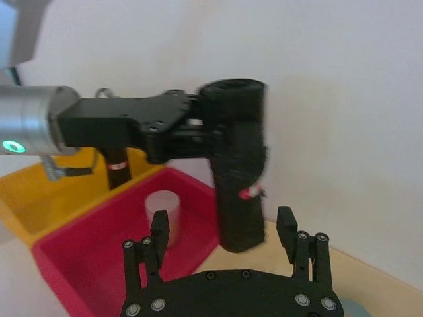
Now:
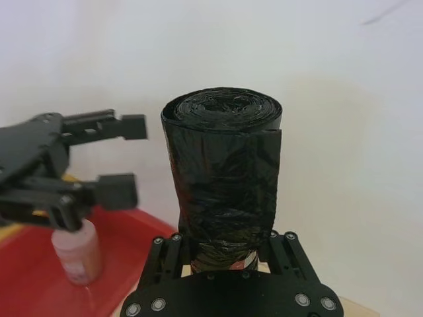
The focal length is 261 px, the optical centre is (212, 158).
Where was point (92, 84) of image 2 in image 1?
[187, 74]
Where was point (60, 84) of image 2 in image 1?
[158, 75]
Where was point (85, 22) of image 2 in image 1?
[190, 20]
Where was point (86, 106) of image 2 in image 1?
hidden
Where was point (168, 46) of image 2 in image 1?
[263, 40]
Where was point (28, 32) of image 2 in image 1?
[137, 31]
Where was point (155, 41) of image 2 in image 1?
[252, 35]
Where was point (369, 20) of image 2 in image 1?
out of view
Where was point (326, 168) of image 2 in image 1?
[411, 154]
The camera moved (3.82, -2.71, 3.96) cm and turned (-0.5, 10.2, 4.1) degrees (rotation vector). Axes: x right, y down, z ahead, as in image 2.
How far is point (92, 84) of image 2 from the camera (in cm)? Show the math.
Match in image 1: (187, 74)
Lens distortion: small
Without the rotation = (187, 74) rotated by (0.5, -10.2, -4.1) degrees = (132, 72)
Shift in x = 132 - 92 = 40 px
Pixels from centre = 132 - 212 = -80 px
Depth = (focal length * move right - pixels from centre * move ahead) / shift = (261 * 3.82 - (-80) * 3.96) / 40 = (997.02 - (-316.8)) / 40 = 1313.82 / 40 = 32.8 cm
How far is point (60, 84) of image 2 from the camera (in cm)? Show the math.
Match in image 1: (158, 75)
Lens distortion: small
Without the rotation = (158, 75) rotated by (0.5, -10.2, -4.1) degrees = (101, 74)
Shift in x = 101 - 60 = 41 px
Pixels from centre = 101 - 212 = -111 px
Depth = (focal length * move right - pixels from centre * move ahead) / shift = (261 * 3.82 - (-111) * 3.96) / 41 = (997.02 - (-439.56)) / 41 = 1436.58 / 41 = 35.0 cm
